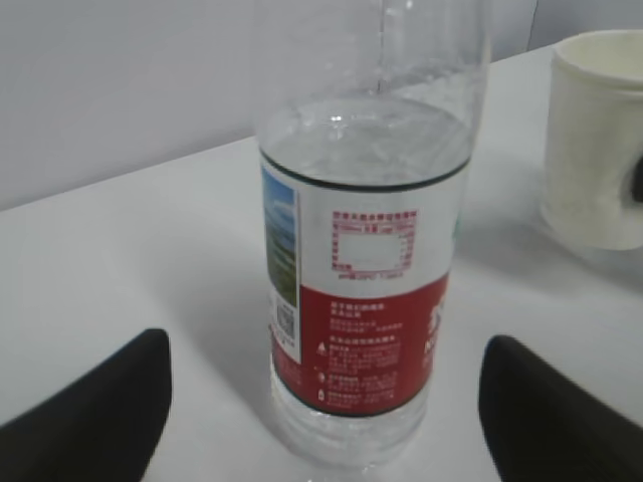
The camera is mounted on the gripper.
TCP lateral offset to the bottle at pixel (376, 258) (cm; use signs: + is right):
1.2
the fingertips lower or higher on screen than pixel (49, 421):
higher
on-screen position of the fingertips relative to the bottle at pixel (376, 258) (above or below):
below
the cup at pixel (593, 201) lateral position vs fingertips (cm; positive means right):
12.2
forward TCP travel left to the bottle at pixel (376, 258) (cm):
1.6
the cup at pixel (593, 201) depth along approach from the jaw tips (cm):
11.8
